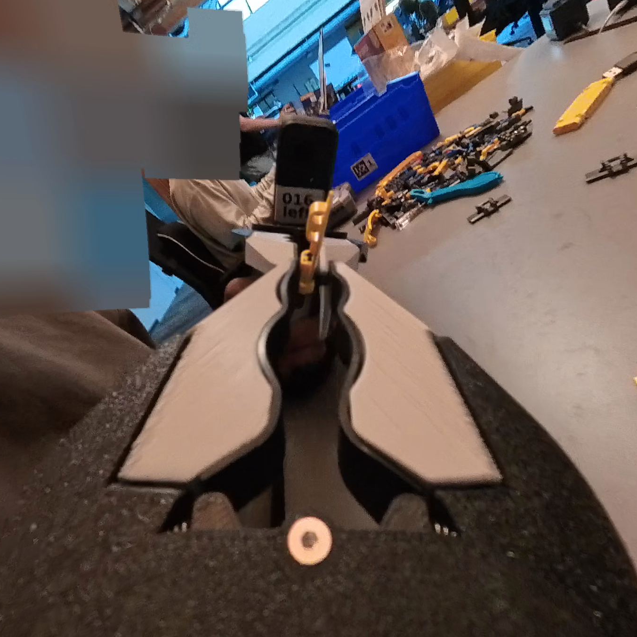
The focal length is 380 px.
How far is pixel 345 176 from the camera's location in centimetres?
63.8

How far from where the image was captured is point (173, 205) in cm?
124.3

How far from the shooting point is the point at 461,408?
0.254 feet

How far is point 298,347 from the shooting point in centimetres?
29.1

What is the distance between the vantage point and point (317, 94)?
2.711 meters

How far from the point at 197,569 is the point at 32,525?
2.9cm

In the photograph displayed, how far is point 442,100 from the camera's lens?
0.813 meters

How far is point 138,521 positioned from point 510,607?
2.05 inches

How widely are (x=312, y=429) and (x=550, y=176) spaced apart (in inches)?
11.35

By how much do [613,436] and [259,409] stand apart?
14.9 centimetres

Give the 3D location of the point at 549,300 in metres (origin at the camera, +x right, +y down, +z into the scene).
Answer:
(0.133, -0.012, 0.218)

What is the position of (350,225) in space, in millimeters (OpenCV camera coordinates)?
(48, -139, 548)

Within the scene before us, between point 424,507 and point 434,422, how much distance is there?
0.058 feet

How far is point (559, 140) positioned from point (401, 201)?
17.1cm

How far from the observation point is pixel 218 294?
1336 mm

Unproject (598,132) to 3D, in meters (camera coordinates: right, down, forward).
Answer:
(0.245, -0.164, 0.323)

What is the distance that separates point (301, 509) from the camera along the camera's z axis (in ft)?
0.710

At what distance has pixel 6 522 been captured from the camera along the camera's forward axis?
17.2 centimetres
